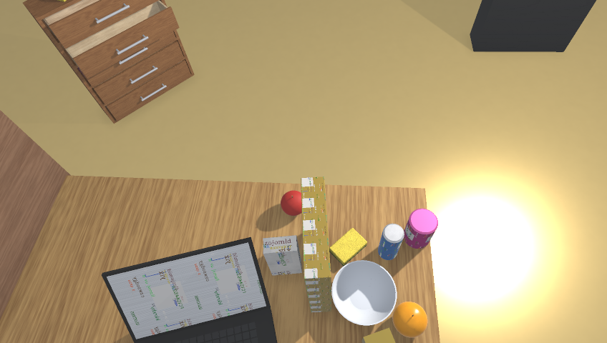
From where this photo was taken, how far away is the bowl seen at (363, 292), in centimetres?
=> 103.7 centimeters
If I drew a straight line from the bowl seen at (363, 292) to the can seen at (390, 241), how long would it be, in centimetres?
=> 16.8 centimeters
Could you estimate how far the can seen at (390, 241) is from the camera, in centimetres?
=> 97.3 centimeters
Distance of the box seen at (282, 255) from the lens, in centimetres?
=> 95.3 centimeters
